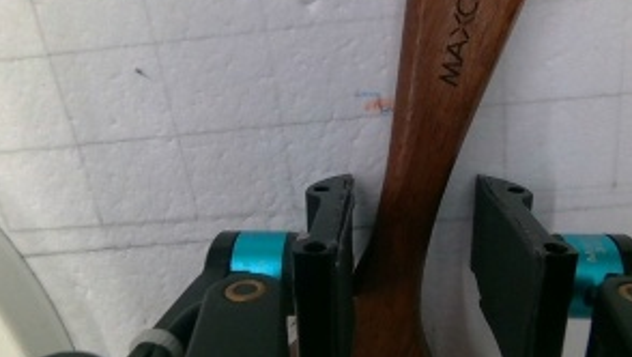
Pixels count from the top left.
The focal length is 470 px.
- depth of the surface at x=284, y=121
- Approx. 4.0 inches.
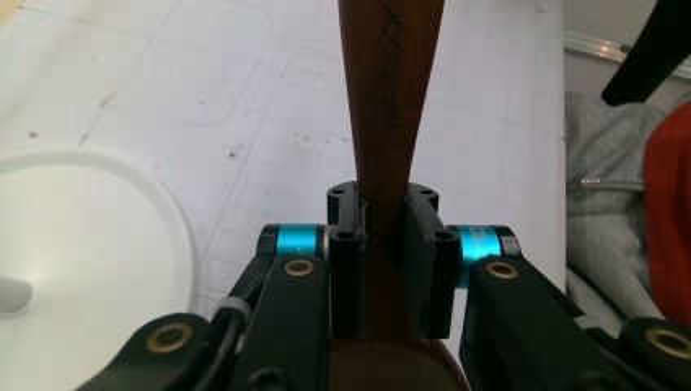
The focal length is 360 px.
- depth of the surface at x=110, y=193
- Approx. 9.6 inches.
